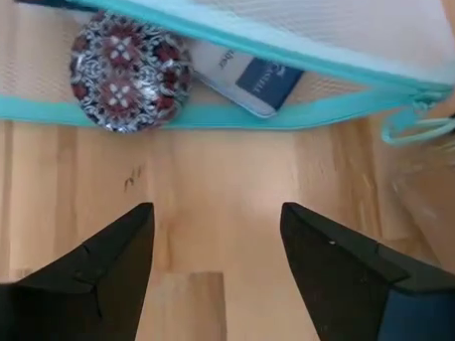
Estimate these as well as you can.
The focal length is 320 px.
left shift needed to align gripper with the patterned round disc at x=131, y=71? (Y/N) Y
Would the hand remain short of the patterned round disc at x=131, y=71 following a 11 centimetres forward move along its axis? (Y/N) N
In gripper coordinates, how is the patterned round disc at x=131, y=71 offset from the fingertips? left: 4.1 centimetres; up: 4.2 centimetres; forward: 7.4 centimetres
